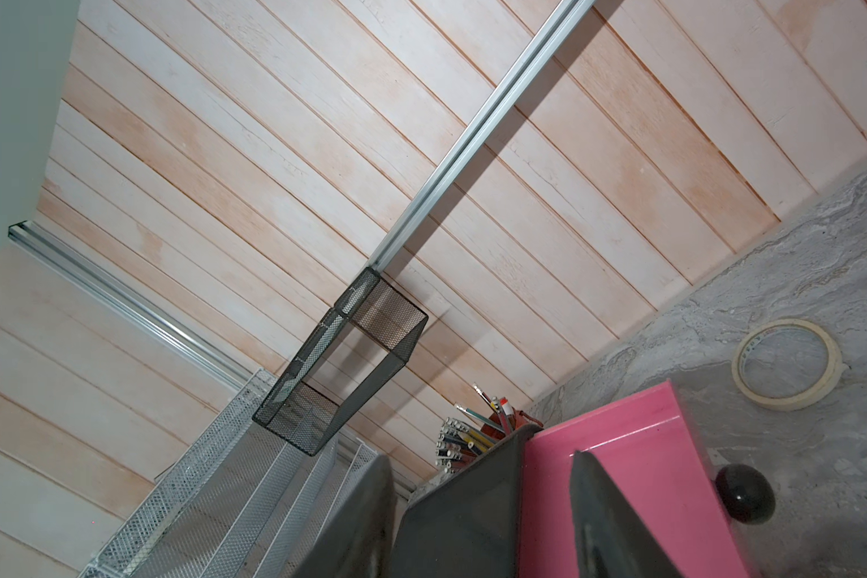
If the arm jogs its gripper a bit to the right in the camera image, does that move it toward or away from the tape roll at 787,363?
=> Toward
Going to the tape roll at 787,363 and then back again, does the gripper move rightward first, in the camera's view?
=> Yes
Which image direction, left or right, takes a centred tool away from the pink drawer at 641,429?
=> Left
